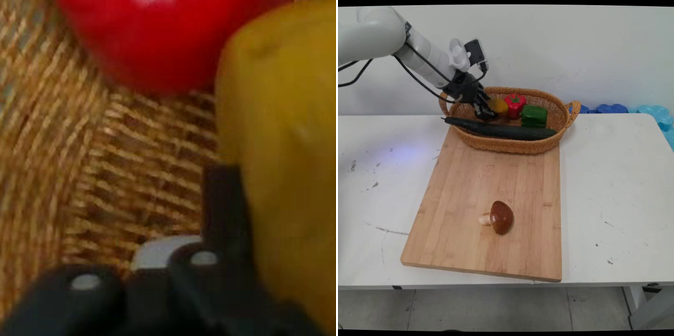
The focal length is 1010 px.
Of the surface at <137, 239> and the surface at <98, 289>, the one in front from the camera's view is the surface at <98, 289>.
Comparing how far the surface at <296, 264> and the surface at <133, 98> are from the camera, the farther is the surface at <133, 98>.
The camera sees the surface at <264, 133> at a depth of 176 mm.
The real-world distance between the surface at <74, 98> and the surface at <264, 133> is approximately 119 mm.
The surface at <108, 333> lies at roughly 140 mm from the camera.
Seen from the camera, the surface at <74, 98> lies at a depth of 287 mm.
